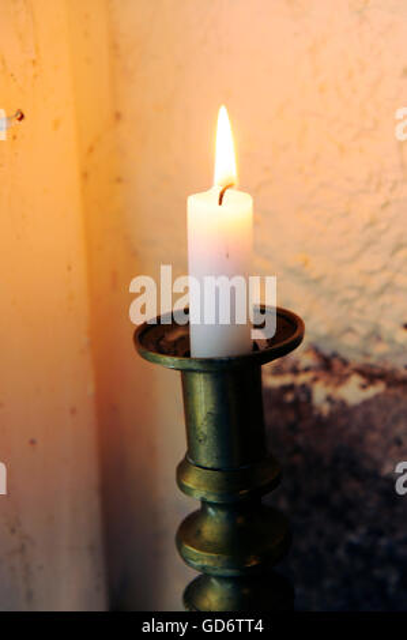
Does the width of the lit candle at pixel [221, 256] exceed 0.04 m? Answer in JSON. Answer: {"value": false}
How big is the lit candle at pixel [221, 256] along its longest side in meters? Answer in JSON. Answer: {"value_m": 0.083}
Can you estimate how long the candle flame is in meters? Answer in JSON. Answer: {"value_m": 0.027}
